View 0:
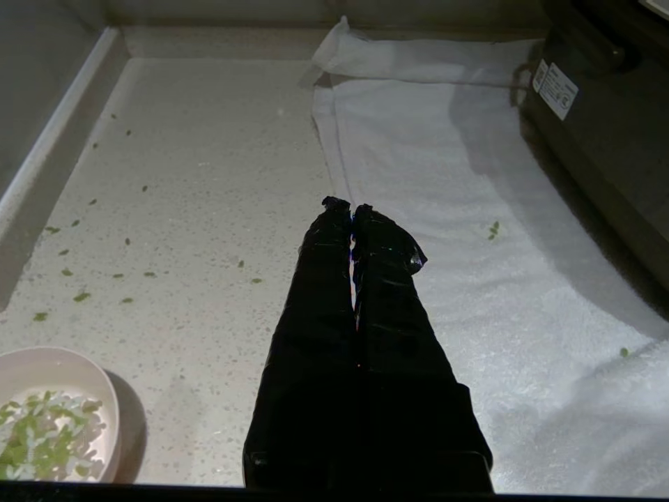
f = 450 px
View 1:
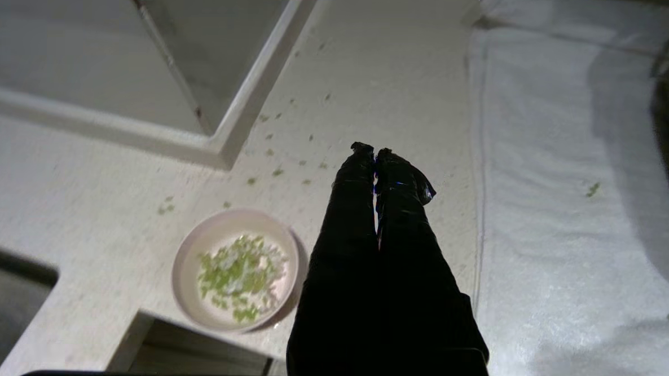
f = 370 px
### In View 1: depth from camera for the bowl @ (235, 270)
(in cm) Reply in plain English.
The camera is separated from the bowl @ (235, 270) by 39.0 centimetres.

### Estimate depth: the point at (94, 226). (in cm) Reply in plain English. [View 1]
The point at (94, 226) has a depth from the camera of 42.0 centimetres.

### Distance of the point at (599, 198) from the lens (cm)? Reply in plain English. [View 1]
The range from the camera to the point at (599, 198) is 40.4 centimetres.

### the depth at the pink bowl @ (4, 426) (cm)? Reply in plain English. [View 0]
Relative to the camera, the pink bowl @ (4, 426) sits at a depth of 28.2 centimetres.

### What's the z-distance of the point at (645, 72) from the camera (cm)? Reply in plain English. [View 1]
The estimated depth of the point at (645, 72) from the camera is 47.3 centimetres.

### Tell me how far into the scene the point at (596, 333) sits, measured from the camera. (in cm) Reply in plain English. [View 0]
The point at (596, 333) is at a depth of 36.1 centimetres.

